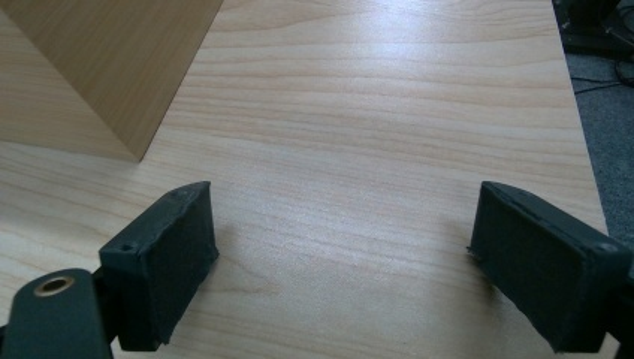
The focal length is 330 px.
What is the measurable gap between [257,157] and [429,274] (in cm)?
6.9

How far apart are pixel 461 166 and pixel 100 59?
0.120m

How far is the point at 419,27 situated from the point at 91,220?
15.6cm

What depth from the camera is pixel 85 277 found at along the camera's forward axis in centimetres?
5.9

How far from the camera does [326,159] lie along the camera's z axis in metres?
0.117

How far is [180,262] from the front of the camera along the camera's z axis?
0.234 ft

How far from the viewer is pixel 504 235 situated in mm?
74

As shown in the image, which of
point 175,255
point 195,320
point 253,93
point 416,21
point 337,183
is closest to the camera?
point 175,255

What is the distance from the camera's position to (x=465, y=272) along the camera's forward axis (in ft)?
0.320

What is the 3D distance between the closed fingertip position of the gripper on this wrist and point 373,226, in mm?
15

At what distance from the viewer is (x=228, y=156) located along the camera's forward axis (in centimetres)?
11.8

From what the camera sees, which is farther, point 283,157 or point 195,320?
point 283,157

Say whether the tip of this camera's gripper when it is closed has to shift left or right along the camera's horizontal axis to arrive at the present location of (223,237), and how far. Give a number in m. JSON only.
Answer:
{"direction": "left", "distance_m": 0.038}

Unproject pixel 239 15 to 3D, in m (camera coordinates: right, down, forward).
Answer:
(-0.037, -0.079, 0.157)

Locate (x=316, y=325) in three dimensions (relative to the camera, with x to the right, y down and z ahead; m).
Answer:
(0.000, 0.041, 0.091)

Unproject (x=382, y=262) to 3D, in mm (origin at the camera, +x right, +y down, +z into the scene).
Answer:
(20, 25, 99)

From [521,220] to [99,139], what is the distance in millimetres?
124

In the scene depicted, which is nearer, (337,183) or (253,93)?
(337,183)

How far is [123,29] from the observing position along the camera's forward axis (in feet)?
0.328

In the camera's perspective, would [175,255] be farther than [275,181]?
No

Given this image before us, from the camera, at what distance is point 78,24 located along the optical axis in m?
0.085

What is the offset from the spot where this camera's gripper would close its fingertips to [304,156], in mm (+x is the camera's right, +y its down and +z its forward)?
(-13, -15, 6)

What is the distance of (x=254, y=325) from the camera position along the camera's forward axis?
0.090 m

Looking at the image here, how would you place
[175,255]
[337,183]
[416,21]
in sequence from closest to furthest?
1. [175,255]
2. [337,183]
3. [416,21]

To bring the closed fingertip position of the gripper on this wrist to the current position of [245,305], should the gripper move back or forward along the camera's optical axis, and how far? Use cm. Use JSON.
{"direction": "back", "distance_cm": 1.9}

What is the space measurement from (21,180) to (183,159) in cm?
5.5

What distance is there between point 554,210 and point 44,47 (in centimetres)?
12.2
